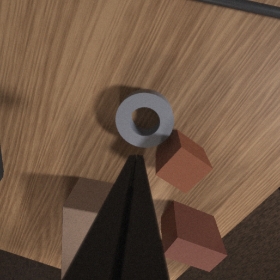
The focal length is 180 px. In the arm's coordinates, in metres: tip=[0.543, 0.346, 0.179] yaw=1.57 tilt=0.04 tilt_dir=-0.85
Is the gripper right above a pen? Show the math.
Pen: at (238, 4)
Where the gripper would land: (144, 117)
Offset right in the image ≈ 0.082 m
Offset up in the image ≈ 0.104 m
Image right, in the arm's axes = (cos(yaw), sin(yaw)) = (cos(1.57), sin(1.57)) = (0.001, 1.000)
Image up, in the arm's axes = (-sin(yaw), cos(yaw)) = (-1.000, 0.001)
Move = offset right * image right + offset up * image up = 0.082 * (0.001, 1.000) + 0.104 * (-1.000, 0.001) = (-0.104, 0.082) m
New position = tip + move = (0.543, 0.346) + (-0.104, 0.082) = (0.439, 0.428) m
Length of the move = sqrt((-0.104)^2 + 0.082^2) = 0.132 m
Lined up (within 0.02 m)? 0.132 >= 0.02, so no
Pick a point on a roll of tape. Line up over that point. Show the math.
Roll of tape: at (139, 133)
Where the gripper would land: (144, 117)
Offset right in the image ≈ -0.005 m
Offset up in the image ≈ -0.013 m
Image right, in the arm's axes = (cos(yaw), sin(yaw)) = (cos(1.57), sin(1.57)) = (0.001, 1.000)
Image up, in the arm's axes = (-sin(yaw), cos(yaw)) = (-1.000, 0.001)
Move = offset right * image right + offset up * image up = -0.005 * (0.001, 1.000) + (-0.013) * (-1.000, 0.001) = (0.013, -0.005) m
New position = tip + move = (0.543, 0.346) + (0.013, -0.005) = (0.556, 0.341) m
Length of the move = sqrt(0.013^2 + (-0.005)^2) = 0.014 m
Lined up to begin with (within 0.02 m)? 0.014 < 0.02, so yes
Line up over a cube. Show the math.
Cube: at (181, 162)
Where the gripper would land: (144, 117)
Offset right in the image ≈ 0.039 m
Offset up in the image ≈ -0.032 m
Image right, in the arm's axes = (cos(yaw), sin(yaw)) = (cos(1.57), sin(1.57)) = (0.001, 1.000)
Image up, in the arm's axes = (-sin(yaw), cos(yaw)) = (-1.000, 0.001)
Move = offset right * image right + offset up * image up = 0.039 * (0.001, 1.000) + (-0.032) * (-1.000, 0.001) = (0.032, 0.039) m
New position = tip + move = (0.543, 0.346) + (0.032, 0.039) = (0.575, 0.385) m
Length of the move = sqrt(0.032^2 + 0.039^2) = 0.050 m
Lined up to begin with (within 0.02 m)? 0.050 >= 0.02, so no
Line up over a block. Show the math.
Block: at (191, 237)
Where the gripper would land: (144, 117)
Offset right in the image ≈ 0.055 m
Offset up in the image ≈ -0.133 m
Image right, in the arm's axes = (cos(yaw), sin(yaw)) = (cos(1.57), sin(1.57)) = (0.001, 1.000)
Image up, in the arm's axes = (-sin(yaw), cos(yaw)) = (-1.000, 0.001)
Move = offset right * image right + offset up * image up = 0.055 * (0.001, 1.000) + (-0.133) * (-1.000, 0.001) = (0.133, 0.055) m
New position = tip + move = (0.543, 0.346) + (0.133, 0.055) = (0.676, 0.401) m
Length of the move = sqrt(0.133^2 + 0.055^2) = 0.144 m
Lined up to begin with (within 0.02 m)? 0.144 >= 0.02, so no
